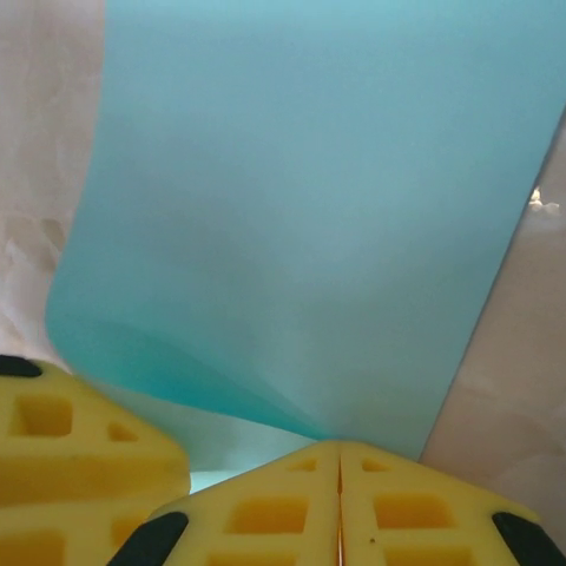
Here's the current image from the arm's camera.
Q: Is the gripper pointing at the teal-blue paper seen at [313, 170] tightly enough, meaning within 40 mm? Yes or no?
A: No.
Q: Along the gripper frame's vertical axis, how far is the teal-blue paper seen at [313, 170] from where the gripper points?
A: 55 mm up.
